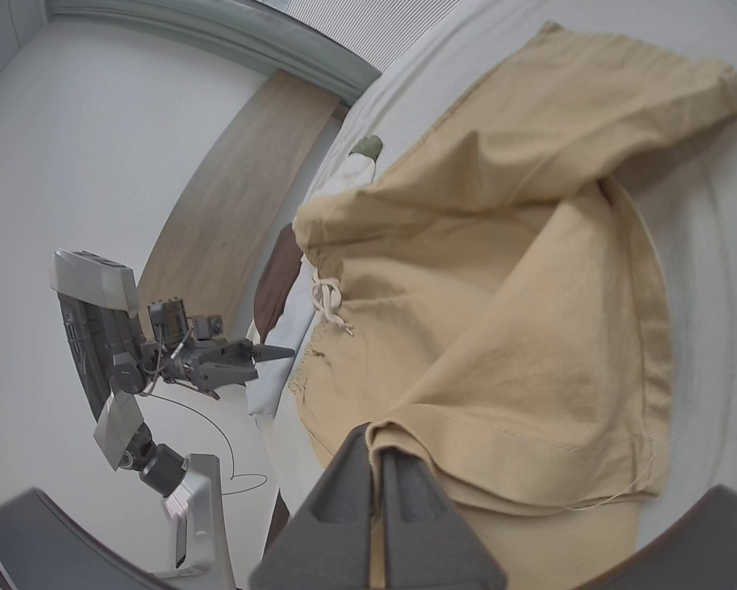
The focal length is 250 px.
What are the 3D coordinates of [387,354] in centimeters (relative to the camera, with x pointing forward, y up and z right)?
(20.4, -5.0, 1.6)

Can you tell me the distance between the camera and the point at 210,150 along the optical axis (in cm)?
85.9

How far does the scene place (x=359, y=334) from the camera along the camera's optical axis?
0.258 metres

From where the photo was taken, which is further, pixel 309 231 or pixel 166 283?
pixel 166 283

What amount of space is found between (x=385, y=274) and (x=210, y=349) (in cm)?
24.7

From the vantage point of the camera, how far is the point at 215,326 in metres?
0.303

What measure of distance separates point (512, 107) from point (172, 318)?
46.6 cm

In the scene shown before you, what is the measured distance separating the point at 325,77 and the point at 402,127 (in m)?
1.054

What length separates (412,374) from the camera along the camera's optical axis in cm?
16.8

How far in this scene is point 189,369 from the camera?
282 mm

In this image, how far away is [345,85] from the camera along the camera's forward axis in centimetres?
103.7

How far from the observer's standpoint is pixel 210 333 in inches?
11.79

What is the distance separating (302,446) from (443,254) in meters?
0.267

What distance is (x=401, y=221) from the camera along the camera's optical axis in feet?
0.622

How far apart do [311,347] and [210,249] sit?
2.616ft

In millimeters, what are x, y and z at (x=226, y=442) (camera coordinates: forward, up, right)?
(890, -631, -616)

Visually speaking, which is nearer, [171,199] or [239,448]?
[171,199]

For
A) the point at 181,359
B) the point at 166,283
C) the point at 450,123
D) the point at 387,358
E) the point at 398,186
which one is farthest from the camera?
the point at 166,283

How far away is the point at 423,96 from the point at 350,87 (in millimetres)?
1005

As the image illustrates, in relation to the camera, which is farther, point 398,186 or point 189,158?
point 189,158

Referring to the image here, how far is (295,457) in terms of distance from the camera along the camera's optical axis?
10.71 inches

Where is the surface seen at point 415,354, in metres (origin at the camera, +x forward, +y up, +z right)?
(0.171, -0.042, 0.033)

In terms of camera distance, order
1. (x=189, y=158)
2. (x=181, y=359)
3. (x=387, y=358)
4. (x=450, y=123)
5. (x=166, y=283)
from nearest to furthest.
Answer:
(x=387, y=358), (x=450, y=123), (x=181, y=359), (x=166, y=283), (x=189, y=158)
